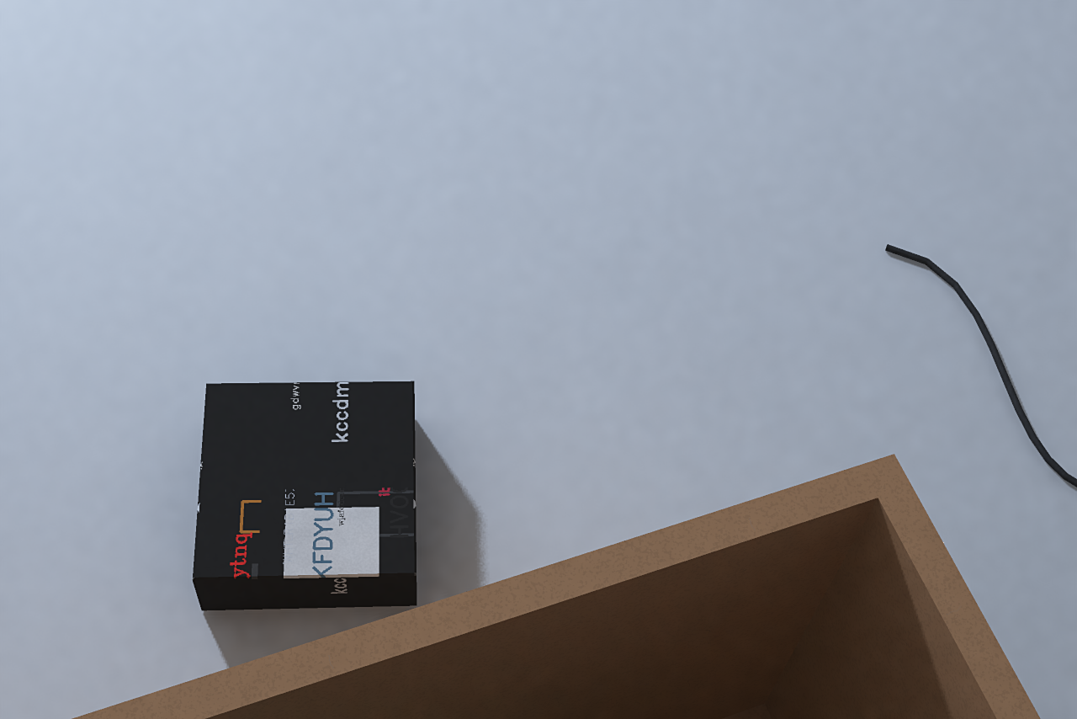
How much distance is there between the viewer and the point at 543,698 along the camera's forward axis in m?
0.47

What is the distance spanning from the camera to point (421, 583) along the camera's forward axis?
59.1 centimetres

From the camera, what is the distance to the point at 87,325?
642mm

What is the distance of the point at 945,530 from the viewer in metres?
0.62

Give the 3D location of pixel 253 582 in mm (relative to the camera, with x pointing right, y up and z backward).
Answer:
(-102, -80, -560)

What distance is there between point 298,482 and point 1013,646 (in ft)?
0.91

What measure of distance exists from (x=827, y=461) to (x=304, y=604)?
0.710 feet

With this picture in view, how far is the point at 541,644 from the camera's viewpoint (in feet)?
1.41

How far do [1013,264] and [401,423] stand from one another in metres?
0.29

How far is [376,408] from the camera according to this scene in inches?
23.49

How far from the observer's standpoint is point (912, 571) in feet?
1.39

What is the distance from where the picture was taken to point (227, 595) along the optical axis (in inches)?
22.39

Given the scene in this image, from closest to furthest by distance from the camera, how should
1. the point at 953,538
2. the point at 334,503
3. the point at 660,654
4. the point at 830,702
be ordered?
the point at 660,654 < the point at 830,702 < the point at 334,503 < the point at 953,538

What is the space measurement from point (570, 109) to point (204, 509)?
26.6 centimetres

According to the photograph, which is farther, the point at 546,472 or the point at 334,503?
the point at 546,472

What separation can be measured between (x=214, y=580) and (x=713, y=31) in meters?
0.37

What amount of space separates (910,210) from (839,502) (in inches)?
12.01

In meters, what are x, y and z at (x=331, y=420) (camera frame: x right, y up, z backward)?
(-0.079, -0.023, -0.593)

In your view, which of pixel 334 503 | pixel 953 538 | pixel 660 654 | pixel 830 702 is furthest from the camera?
pixel 953 538

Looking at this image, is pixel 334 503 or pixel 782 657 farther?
pixel 334 503

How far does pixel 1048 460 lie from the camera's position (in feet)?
2.08

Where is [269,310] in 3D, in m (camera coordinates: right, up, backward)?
(-0.112, 0.021, -0.652)
